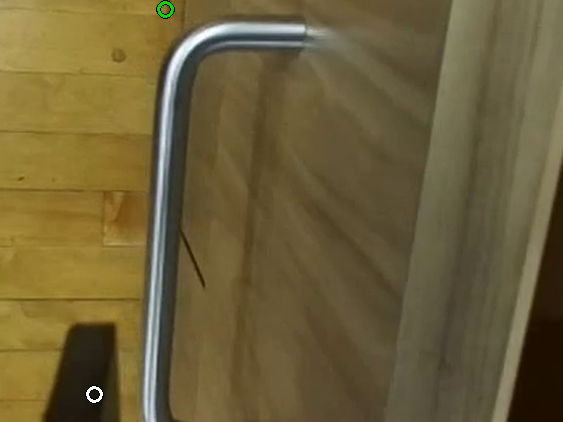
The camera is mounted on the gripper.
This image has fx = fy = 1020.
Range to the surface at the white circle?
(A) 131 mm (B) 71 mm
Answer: (A)
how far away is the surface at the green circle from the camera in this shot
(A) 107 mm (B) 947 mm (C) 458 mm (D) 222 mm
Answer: (B)
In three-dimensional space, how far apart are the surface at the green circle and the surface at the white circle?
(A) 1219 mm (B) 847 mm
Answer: (B)
